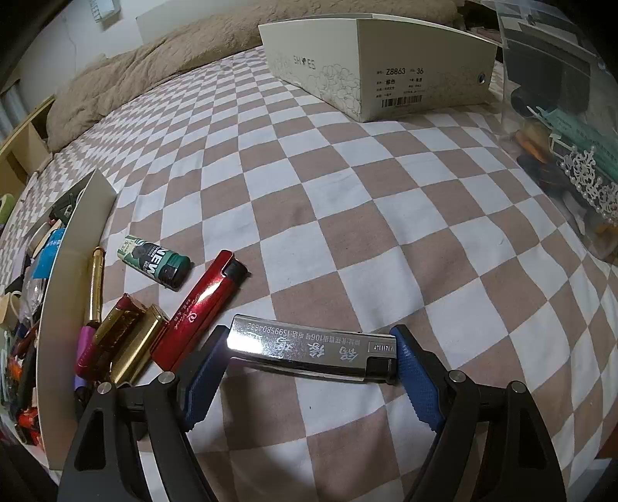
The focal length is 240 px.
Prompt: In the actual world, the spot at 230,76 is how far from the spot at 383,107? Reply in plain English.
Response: Straight-line distance, the spot at 230,76 to the spot at 383,107: 0.396 m.

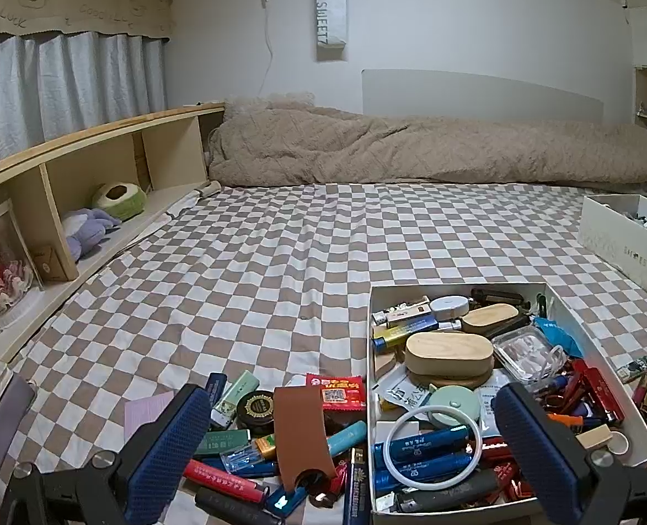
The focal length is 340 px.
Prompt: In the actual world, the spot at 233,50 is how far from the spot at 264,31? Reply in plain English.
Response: Straight-line distance, the spot at 233,50 to the spot at 264,31: 0.158 m.

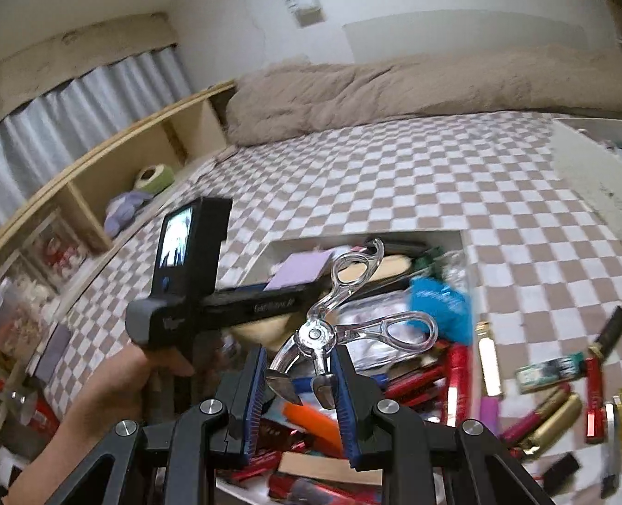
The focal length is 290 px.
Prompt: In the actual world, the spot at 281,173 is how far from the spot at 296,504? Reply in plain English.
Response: Straight-line distance, the spot at 281,173 to the spot at 296,504: 0.737 m.

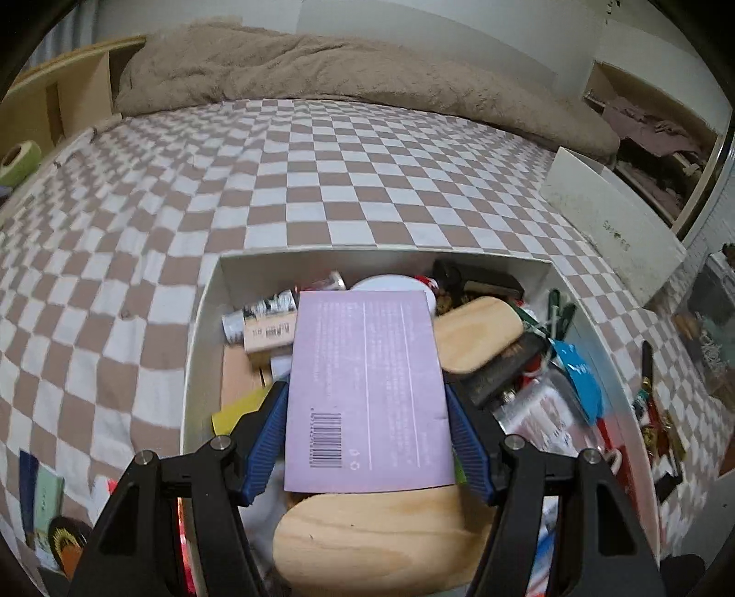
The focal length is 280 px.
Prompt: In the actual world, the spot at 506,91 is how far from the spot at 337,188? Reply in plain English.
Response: Straight-line distance, the spot at 506,91 to the spot at 337,188: 0.803 m.

